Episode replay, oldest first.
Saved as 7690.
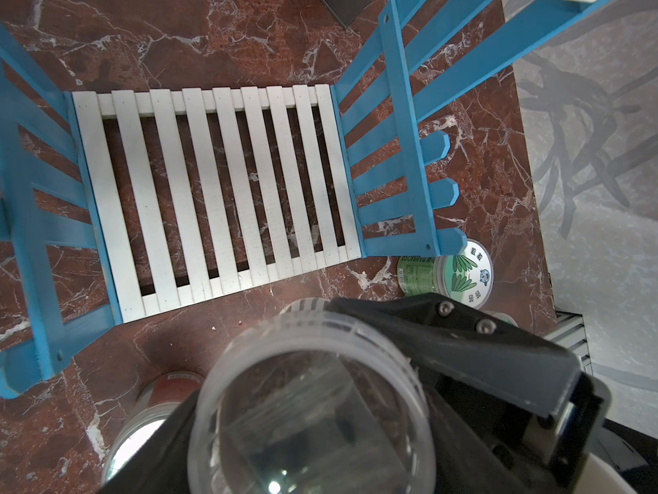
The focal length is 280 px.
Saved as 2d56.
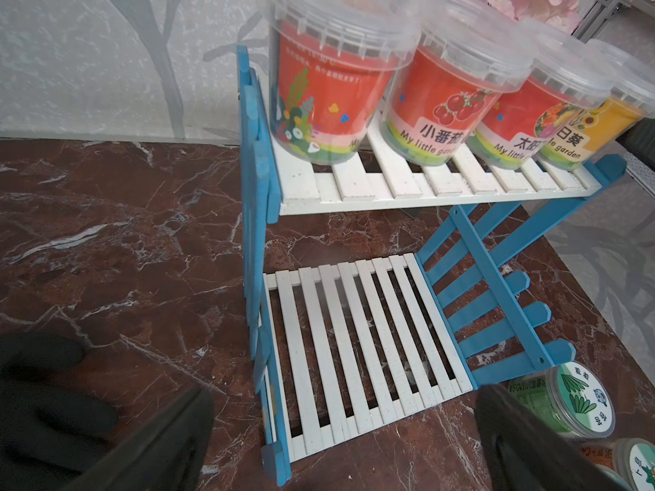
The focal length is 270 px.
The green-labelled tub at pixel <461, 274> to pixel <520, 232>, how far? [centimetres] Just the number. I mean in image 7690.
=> 26.3
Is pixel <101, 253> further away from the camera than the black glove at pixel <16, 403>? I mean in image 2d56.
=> yes
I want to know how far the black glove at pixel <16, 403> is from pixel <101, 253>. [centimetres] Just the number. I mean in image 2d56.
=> 17.0
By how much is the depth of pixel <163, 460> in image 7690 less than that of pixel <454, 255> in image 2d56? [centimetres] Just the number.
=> 33.0
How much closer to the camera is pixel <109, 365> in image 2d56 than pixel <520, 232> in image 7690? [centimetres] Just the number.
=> 20.0
